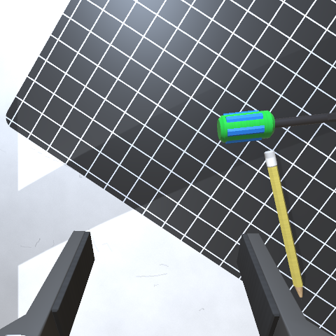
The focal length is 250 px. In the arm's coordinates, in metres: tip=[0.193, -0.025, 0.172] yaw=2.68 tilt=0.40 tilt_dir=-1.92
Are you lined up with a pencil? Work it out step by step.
Pencil: at (284, 221)
Spot straight below the gripper: (171, 197)
Gap right in the picture ~ 0.103 m
Gap up in the picture ~ -0.018 m
Picture right, in the arm's axes = (cos(yaw), sin(yaw)) = (cos(2.68), sin(2.68)) = (-0.895, 0.445)
Picture up, in the arm's axes = (-sin(yaw), cos(yaw)) = (-0.445, -0.895)
Move = gap right * picture right + gap up * picture up = 0.103 * (-0.895, 0.445) + (-0.018) * (-0.445, -0.895) = (-0.084, 0.062) m
Goal = tip + move = (0.193, -0.025) + (-0.084, 0.062) = (0.109, 0.037) m
Length of the move = sqrt((-0.084)**2 + 0.062**2) = 0.104 m
Lined up (within 0.02 m)? 0.104 >= 0.02, so no
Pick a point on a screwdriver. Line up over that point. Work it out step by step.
Screwdriver: at (262, 124)
Spot straight below the gripper: (171, 197)
Gap right in the picture ~ 0.074 m
Gap up in the picture ~ 0.066 m
Picture right, in the arm's axes = (cos(yaw), sin(yaw)) = (cos(2.68), sin(2.68)) = (-0.895, 0.445)
Picture up, in the arm's axes = (-sin(yaw), cos(yaw)) = (-0.445, -0.895)
Move = gap right * picture right + gap up * picture up = 0.074 * (-0.895, 0.445) + 0.066 * (-0.445, -0.895) = (-0.096, -0.026) m
Goal = tip + move = (0.193, -0.025) + (-0.096, -0.026) = (0.097, -0.051) m
Length of the move = sqrt((-0.096)**2 + (-0.026)**2) = 0.099 m
Lined up already (within 0.02 m)? 0.099 >= 0.02, so no
